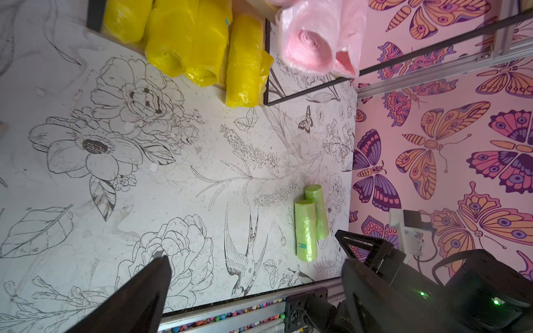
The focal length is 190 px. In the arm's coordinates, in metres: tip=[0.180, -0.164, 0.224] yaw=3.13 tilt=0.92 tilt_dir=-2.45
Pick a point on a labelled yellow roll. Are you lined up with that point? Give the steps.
Labelled yellow roll: pixel (126, 14)
Where the gripper would land if it went straight down: (143, 213)
Error right in the picture ≈ -0.035 m
Error up in the picture ≈ 0.204 m
Picture right, in the arm's axes = (cos(yaw), sin(yaw)) = (cos(3.13), sin(3.13)) = (-1.000, 0.012)
Picture up, in the arm's axes = (-sin(yaw), cos(yaw)) = (-0.012, -1.000)
Move = error right · picture right + error up · picture up = -0.035 · (-1.000, 0.012) + 0.204 · (-0.012, -1.000) = (0.033, -0.204) m
Target = tip + move = (0.180, -0.164) + (0.033, -0.204) = (0.213, -0.368) m
Length of the move = √(0.033² + (-0.204)²) = 0.207 m
Lined up (within 0.02 m)? 0.207 ≥ 0.02, so no
